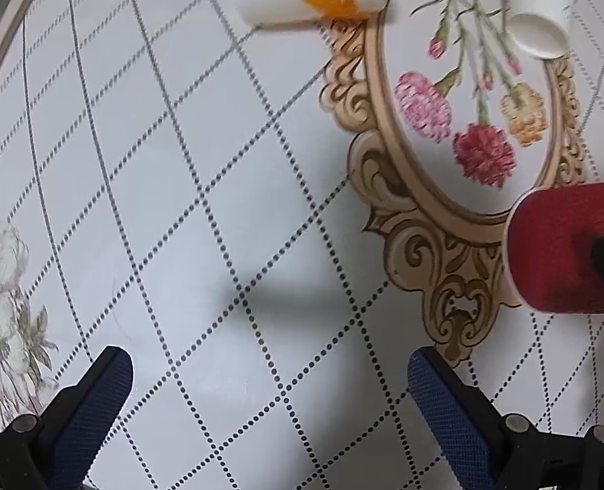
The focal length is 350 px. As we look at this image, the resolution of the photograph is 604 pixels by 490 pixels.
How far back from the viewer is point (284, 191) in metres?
0.300

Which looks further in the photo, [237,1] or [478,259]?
[478,259]

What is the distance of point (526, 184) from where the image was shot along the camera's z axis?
1.011ft

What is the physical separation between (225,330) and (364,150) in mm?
202

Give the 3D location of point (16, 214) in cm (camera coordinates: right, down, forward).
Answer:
(-31.2, -3.5, 28.9)

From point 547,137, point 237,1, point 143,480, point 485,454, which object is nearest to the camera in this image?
point 485,454

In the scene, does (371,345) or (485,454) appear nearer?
(485,454)

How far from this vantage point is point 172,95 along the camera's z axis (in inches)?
11.82

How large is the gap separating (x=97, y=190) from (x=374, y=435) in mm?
356

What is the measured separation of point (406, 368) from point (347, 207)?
0.156 metres

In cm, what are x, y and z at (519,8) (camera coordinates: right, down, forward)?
(24.2, -25.3, 25.6)

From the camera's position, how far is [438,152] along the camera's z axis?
307 mm

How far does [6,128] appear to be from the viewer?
11.48 inches

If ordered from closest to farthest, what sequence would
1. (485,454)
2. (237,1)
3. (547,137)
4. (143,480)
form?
1. (485,454)
2. (237,1)
3. (143,480)
4. (547,137)

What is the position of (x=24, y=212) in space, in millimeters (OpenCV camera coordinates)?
(-298, -37, 290)

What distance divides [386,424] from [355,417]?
0.032 m

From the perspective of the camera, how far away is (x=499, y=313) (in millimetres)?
302

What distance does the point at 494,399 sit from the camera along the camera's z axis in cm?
29.7

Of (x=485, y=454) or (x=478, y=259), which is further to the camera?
(x=478, y=259)

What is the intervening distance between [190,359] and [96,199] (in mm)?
178

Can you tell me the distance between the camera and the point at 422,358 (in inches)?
4.29

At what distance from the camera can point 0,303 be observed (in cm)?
28.2

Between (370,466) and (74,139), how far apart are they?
0.450m
